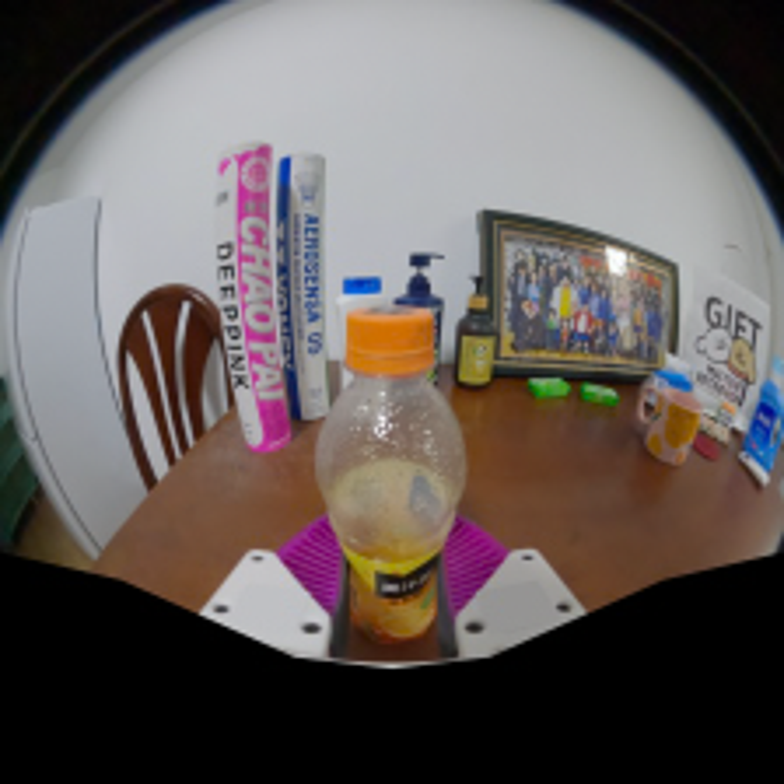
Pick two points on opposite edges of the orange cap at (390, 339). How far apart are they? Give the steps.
Actual span ≈ 1.7 cm
Opposite edges: (390, 313), (390, 376)
Span in pixels = 376 − 313 = 63 px
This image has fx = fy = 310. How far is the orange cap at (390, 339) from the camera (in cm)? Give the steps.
Depth = focal length × actual span ÷ span in pixels = 310 × 1.7 ÷ 63 = 8.4 cm
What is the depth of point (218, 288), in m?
0.29
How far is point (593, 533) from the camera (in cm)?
23.8
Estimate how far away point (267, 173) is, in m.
0.26
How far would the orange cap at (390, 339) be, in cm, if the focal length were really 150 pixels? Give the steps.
Depth = focal length × actual span ÷ span in pixels = 150 × 1.7 ÷ 63 = 4.0 cm
